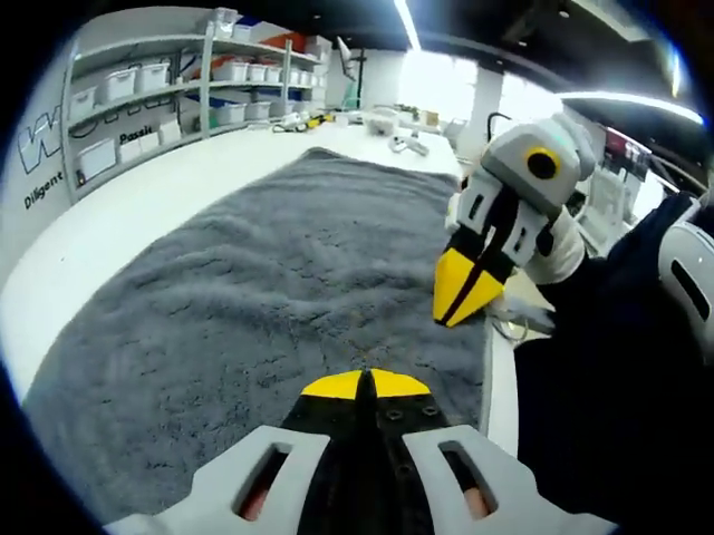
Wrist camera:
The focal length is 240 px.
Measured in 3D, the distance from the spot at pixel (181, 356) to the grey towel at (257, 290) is 7.2 centimetres.
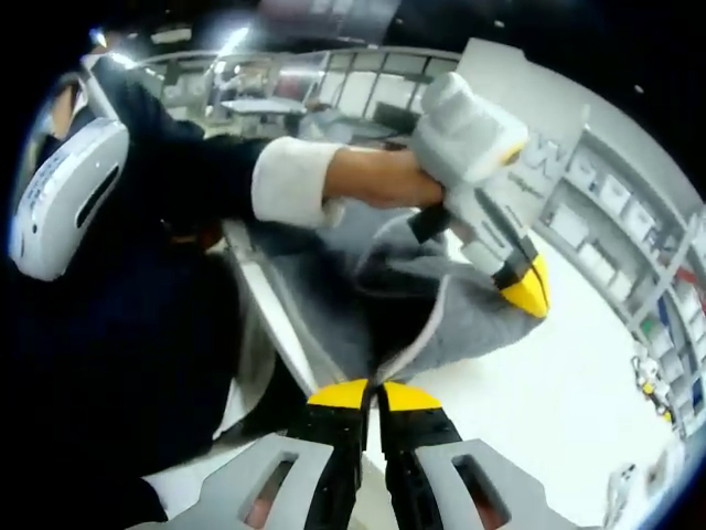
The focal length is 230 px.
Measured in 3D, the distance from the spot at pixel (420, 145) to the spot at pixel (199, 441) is 40.8 centimetres.
